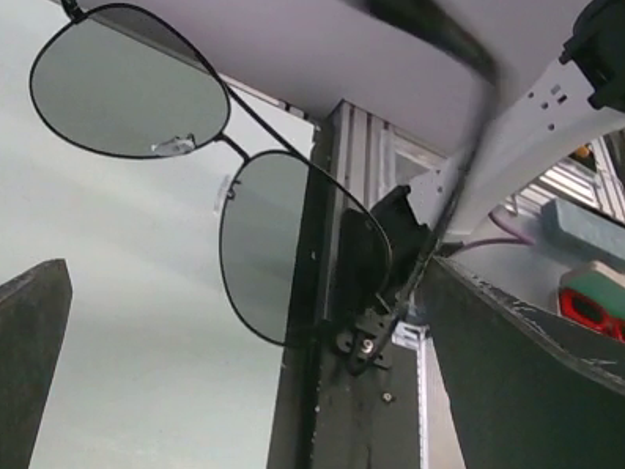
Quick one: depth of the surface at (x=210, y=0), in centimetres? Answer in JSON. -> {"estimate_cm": 78.5}
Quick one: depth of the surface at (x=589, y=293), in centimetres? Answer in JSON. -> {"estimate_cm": 87.2}
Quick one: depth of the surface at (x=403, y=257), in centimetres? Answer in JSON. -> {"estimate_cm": 61.9}
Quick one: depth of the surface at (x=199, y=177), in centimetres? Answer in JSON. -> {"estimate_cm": 69.6}
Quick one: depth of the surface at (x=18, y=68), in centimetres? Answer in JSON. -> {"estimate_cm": 64.9}
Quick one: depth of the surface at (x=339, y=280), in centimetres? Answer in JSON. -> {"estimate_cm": 70.2}
